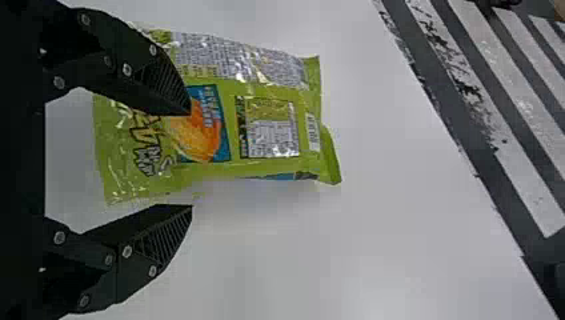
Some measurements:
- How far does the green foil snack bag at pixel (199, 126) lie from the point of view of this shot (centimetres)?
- 25.3 cm.
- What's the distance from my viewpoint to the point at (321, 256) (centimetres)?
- 31.2 cm.
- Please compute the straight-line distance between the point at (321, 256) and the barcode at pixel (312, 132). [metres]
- 0.134 m.
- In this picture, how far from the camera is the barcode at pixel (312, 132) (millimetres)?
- 308 mm.
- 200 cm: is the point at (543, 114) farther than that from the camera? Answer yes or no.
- Yes.
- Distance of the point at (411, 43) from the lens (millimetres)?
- 2169 mm.
